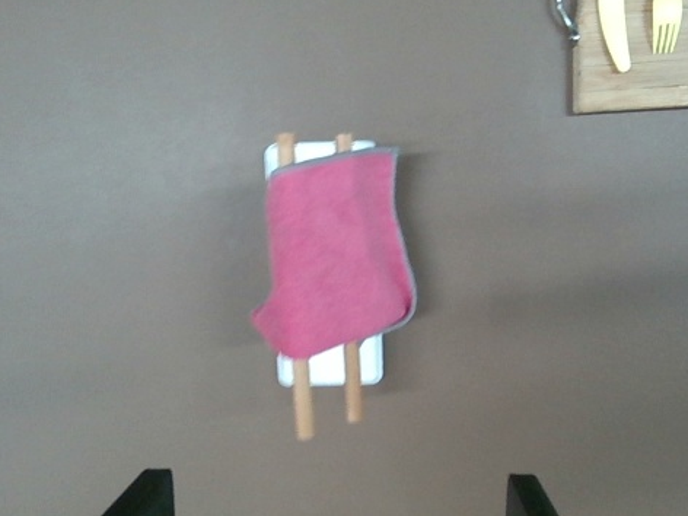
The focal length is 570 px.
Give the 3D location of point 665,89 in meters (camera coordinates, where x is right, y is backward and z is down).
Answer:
(0.301, -0.519, -0.158)

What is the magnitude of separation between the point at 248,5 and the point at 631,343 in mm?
500

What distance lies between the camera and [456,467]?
587 mm

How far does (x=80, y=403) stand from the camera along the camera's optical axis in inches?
23.38

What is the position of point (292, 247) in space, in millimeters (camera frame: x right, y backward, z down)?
(-39, -432, -8)

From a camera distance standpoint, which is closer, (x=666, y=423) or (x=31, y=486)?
(x=666, y=423)

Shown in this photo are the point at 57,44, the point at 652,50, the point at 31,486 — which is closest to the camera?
the point at 652,50

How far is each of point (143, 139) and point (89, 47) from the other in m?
0.094

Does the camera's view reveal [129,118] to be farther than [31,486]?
No

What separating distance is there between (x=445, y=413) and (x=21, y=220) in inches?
18.33

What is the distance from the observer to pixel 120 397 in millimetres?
592

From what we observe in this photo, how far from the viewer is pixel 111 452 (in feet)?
1.969

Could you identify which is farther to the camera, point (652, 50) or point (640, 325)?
point (640, 325)

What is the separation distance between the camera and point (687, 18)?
51.1cm

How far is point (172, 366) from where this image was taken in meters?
0.585

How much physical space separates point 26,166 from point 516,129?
1.547 ft

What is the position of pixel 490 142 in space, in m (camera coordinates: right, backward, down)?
(0.141, -0.542, -0.111)

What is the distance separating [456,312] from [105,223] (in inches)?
14.10

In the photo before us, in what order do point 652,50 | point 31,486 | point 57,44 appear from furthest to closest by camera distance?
point 31,486 → point 57,44 → point 652,50

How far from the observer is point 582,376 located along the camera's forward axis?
1.864 ft

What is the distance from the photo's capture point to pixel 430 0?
0.529m

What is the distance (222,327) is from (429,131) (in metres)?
0.282

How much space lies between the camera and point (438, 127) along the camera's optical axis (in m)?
0.543
